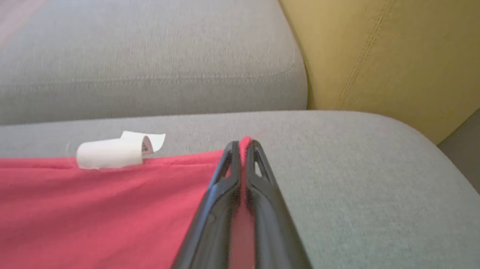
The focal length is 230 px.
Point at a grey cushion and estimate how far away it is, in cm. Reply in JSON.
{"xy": [159, 39], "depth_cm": 37.6}
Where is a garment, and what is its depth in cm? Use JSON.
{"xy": [44, 219], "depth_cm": 15.7}
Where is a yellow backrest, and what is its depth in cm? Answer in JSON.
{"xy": [415, 13], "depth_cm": 26.1}
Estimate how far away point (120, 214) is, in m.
0.158
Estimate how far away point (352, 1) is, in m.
0.304
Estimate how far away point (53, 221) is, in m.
0.157
